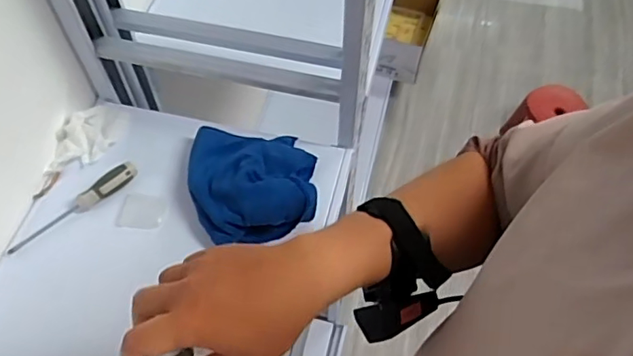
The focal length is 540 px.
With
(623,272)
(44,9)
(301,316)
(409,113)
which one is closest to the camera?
(623,272)

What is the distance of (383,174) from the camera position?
217.4 centimetres

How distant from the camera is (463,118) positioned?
2.24m

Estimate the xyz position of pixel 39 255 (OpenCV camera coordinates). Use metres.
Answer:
(-0.358, 0.100, 0.700)

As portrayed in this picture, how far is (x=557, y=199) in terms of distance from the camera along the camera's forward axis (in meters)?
0.33

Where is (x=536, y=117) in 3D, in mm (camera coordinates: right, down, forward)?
(762, -208, 1877)

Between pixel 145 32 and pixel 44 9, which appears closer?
pixel 44 9

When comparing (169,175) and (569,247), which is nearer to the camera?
(569,247)

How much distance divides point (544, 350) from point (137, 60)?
2.234ft

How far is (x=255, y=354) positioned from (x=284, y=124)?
0.70 metres

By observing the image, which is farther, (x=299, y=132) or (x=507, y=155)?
(x=299, y=132)

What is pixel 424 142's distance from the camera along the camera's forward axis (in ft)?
7.23

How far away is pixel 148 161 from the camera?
0.78 meters

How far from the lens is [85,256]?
2.326ft

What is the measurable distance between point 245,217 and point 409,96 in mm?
1618

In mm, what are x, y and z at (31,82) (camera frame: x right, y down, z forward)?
(-386, -129, 735)

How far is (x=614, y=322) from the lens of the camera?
25.0cm

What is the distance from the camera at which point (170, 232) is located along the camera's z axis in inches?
29.18

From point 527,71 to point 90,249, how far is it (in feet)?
6.63

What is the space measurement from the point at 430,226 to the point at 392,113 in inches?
69.17

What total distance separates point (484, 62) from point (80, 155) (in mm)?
1860

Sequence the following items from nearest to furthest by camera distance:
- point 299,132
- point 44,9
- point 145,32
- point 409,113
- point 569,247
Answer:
point 569,247
point 44,9
point 145,32
point 299,132
point 409,113

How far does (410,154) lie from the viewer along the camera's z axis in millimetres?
2176
